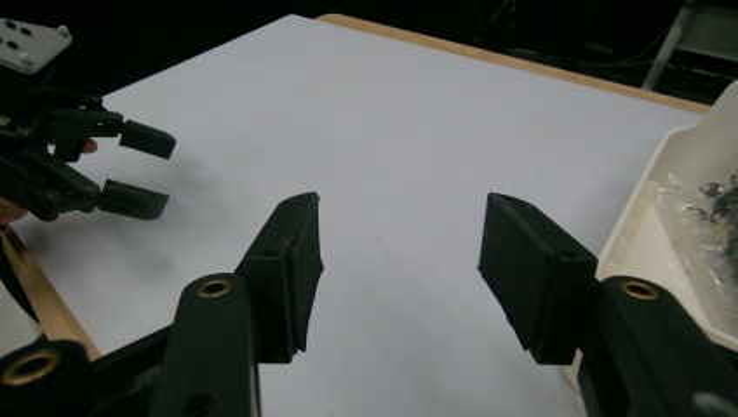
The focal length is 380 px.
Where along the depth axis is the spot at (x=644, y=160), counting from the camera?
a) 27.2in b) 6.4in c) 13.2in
c
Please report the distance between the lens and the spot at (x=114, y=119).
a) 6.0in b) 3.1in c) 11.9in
c
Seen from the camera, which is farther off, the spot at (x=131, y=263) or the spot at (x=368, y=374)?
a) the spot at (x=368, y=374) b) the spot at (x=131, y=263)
b
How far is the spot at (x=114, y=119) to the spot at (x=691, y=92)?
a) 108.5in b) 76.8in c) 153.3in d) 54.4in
b
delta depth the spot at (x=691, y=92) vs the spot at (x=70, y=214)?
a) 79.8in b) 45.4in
b
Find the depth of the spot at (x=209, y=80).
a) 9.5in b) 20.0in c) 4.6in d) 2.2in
b
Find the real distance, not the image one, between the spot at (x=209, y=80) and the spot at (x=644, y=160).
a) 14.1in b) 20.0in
b
